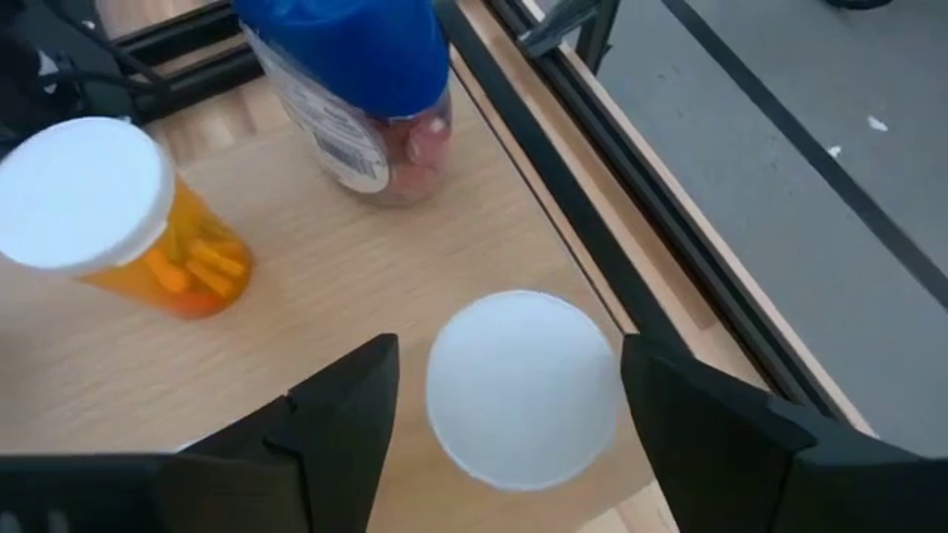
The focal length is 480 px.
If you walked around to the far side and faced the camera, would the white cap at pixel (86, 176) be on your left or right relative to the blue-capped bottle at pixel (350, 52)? right
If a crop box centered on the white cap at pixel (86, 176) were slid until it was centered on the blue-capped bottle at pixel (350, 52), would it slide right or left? right
